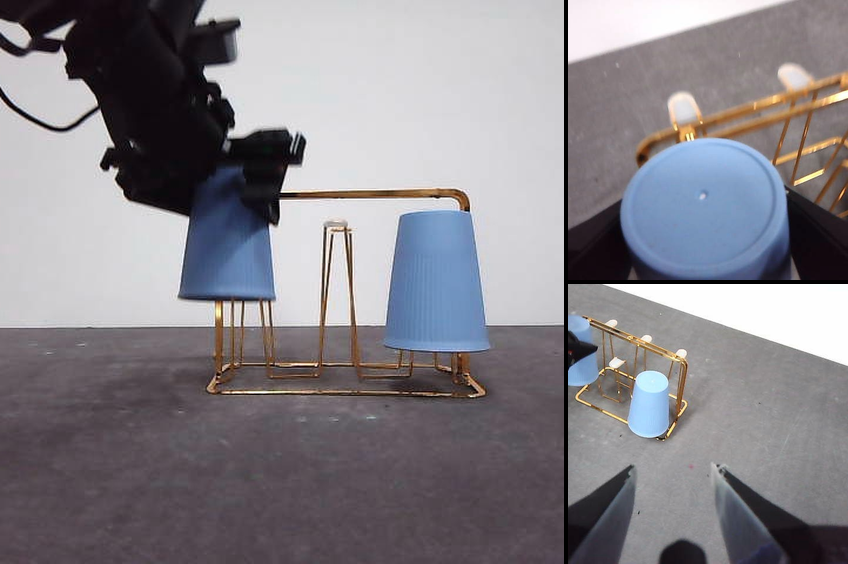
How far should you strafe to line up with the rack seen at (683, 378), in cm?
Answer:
0.8 cm right
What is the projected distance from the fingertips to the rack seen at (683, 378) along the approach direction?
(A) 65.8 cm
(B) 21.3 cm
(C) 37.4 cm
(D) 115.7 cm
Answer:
C
